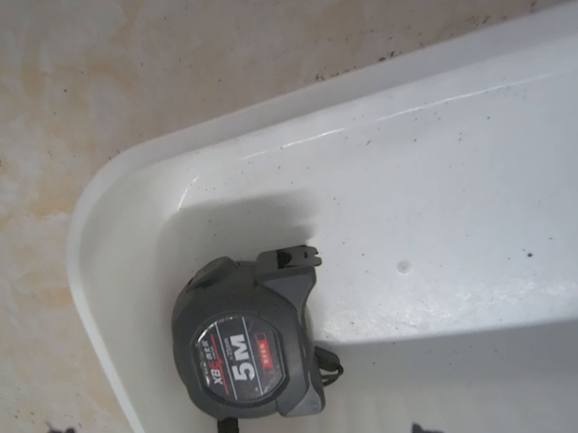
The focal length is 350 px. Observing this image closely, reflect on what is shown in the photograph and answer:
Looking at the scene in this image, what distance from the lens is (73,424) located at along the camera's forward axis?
0.233 m

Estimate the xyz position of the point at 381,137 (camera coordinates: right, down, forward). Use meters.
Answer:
(0.035, -0.029, 0.154)

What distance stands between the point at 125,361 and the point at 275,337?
62 mm

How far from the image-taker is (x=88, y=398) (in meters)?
0.222

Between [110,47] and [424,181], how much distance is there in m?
0.144

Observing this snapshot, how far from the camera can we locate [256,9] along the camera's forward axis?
0.142 m

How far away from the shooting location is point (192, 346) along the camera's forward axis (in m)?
0.142

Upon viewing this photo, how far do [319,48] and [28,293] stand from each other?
0.700 feet

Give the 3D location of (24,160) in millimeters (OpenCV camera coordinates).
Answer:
(-140, -28, 168)

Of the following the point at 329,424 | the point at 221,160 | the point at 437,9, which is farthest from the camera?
the point at 329,424

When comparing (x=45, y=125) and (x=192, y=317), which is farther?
(x=45, y=125)

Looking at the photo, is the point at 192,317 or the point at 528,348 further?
the point at 528,348

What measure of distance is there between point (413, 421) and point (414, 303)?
0.056 m

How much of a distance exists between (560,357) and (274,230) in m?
0.138

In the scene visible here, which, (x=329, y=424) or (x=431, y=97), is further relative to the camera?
(x=329, y=424)

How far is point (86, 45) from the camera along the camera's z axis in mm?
149

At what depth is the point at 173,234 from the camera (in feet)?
0.558

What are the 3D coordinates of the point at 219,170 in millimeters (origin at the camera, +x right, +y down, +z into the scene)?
(-33, -19, 162)

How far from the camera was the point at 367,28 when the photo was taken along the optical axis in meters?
0.142

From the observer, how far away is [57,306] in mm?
199

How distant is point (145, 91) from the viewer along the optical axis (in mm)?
154

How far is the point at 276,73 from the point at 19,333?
0.228 meters

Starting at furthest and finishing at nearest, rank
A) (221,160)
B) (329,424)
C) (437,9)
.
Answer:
(329,424) → (221,160) → (437,9)
